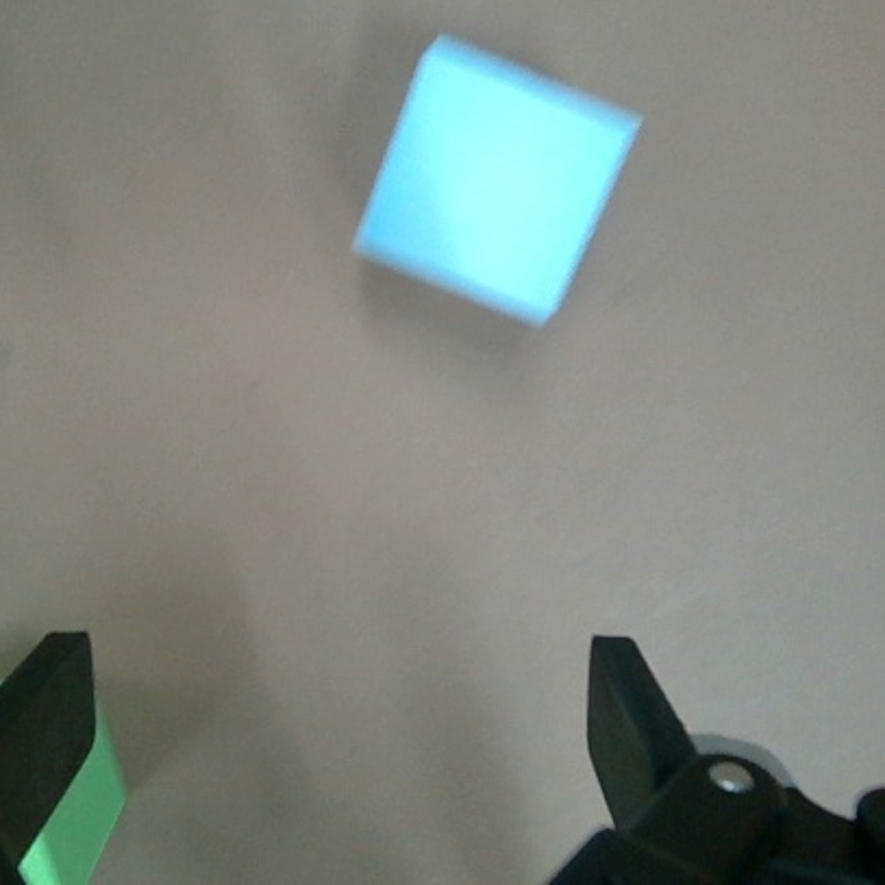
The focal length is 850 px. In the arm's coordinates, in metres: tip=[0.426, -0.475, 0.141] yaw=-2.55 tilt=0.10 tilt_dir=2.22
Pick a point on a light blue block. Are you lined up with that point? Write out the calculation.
Light blue block: at (496, 179)
Going straight down, the gripper lands at: (363, 464)
Error right in the picture ≈ 0.041 m
Error up in the picture ≈ 0.100 m
Picture right, in the arm's axes = (cos(yaw), sin(yaw)) = (cos(-2.55), sin(-2.55)) = (-0.830, -0.558)
Picture up, in the arm's axes = (-sin(yaw), cos(yaw)) = (0.558, -0.830)
Move = error right × picture right + error up × picture up = 0.041 × (-0.830, -0.558) + 0.100 × (0.558, -0.830) = (0.022, -0.106) m
Target = tip + move = (0.426, -0.475) + (0.022, -0.106) = (0.448, -0.581) m
Length of the move = √(0.022² + (-0.106)²) = 0.108 m
Lined up (within 0.02 m)? 0.108 ≥ 0.02, so no
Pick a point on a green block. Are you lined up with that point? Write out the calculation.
Green block: at (83, 820)
Going straight down, the gripper lands at: (363, 464)
Error right in the picture ≈ -0.104 m
Error up in the picture ≈ -0.125 m
Picture right, in the arm's axes = (cos(yaw), sin(yaw)) = (cos(-2.55), sin(-2.55)) = (-0.830, -0.558)
Picture up, in the arm's axes = (-sin(yaw), cos(yaw)) = (0.558, -0.830)
Move = error right × picture right + error up × picture up = -0.104 × (-0.830, -0.558) + (-0.125) × (0.558, -0.830) = (0.017, 0.162) m
Target = tip + move = (0.426, -0.475) + (0.017, 0.162) = (0.443, -0.313) m
Length of the move = √(0.017² + 0.162²) = 0.163 m
Lined up (within 0.02 m)? 0.163 ≥ 0.02, so no
